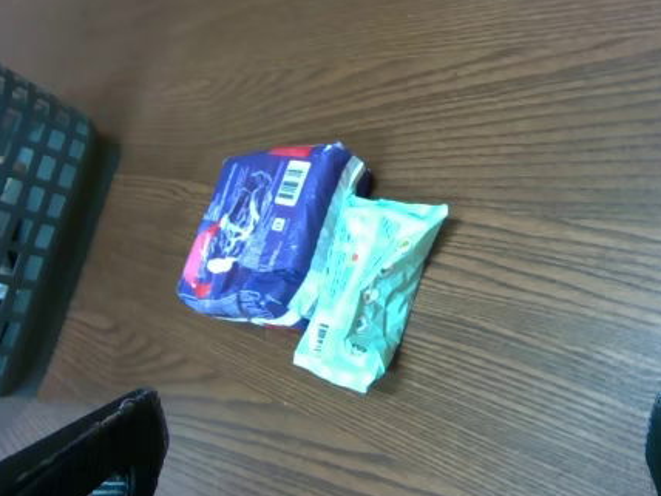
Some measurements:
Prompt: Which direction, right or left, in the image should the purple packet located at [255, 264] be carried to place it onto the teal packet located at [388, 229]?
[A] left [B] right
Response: B

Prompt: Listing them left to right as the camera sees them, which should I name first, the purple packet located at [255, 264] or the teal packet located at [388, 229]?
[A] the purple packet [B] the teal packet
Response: A

